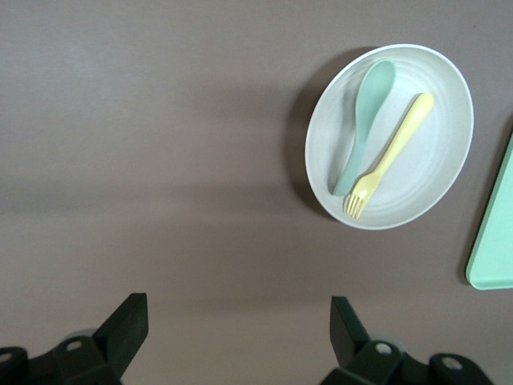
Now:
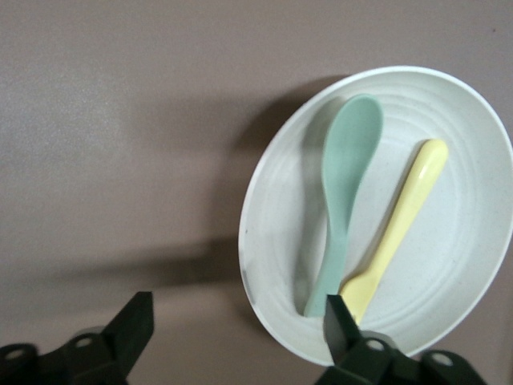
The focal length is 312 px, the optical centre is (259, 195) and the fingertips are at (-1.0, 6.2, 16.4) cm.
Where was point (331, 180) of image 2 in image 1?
[360, 110]
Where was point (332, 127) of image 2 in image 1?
[365, 77]
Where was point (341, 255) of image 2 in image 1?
[360, 157]
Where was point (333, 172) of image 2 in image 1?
[362, 105]
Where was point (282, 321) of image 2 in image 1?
[322, 194]
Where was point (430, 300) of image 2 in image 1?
[411, 198]
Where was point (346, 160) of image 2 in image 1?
[370, 98]
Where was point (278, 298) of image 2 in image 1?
[320, 180]
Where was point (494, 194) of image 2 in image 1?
[459, 133]
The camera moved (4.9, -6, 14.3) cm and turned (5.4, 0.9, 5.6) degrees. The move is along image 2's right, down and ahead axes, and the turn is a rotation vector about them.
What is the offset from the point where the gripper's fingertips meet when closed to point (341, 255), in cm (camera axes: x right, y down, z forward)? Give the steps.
In image 1: (360, 157)
Lens distortion: small
Corrected for the turn = (360, 157) rotated by (-5.4, -0.9, -5.6) degrees = (351, 177)
Shift in y = 177 - 255 = -78 px
Pixels from centre = 177 - 195 = -18 px
Depth = (focal length * move down - pixels from centre * move ahead) / shift = (312 * (-6) - (-18) * 14.3) / (-78) = (-1872 - (-257.4)) / (-78) = -1614.6 / (-78) = 20.7 cm
Right of the camera = (x - centre x) * depth / focal length = (341 - 259) * 20.7 / 312 = 5.4 cm
Down from the camera = (y - centre y) * depth / focal length = (255 - 195) * 20.7 / 312 = 4.0 cm
From the fingertips = (right, down, depth) - fingertips = (5.4, 4.0, 20.7) - (-1.0, 6.2, 16.4) = (6.4, -2.2, 4.3) cm
Between the fingers? no
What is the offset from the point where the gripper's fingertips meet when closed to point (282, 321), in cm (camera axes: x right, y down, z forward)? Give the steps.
In image 1: (322, 194)
Lens distortion: small
Corrected for the turn = (322, 194) rotated by (-5.4, -0.9, -5.6) degrees = (318, 217)
Shift in y = 217 - 321 = -104 px
Pixels from centre = 217 - 195 = 22 px
Depth = (focal length * move down - pixels from centre * move ahead) / shift = (312 * (-6) - 22 * 14.3) / (-104) = (-1872 - 314.6) / (-104) = -2186.6 / (-104) = 21.0 cm
Right of the camera = (x - centre x) * depth / focal length = (282 - 259) * 21.0 / 312 = 1.5 cm
Down from the camera = (y - centre y) * depth / focal length = (321 - 195) * 21.0 / 312 = 8.5 cm
From the fingertips = (right, down, depth) - fingertips = (1.5, 8.5, 21.0) - (-1.0, 6.2, 16.4) = (2.5, 2.3, 4.6) cm
Between the fingers? no
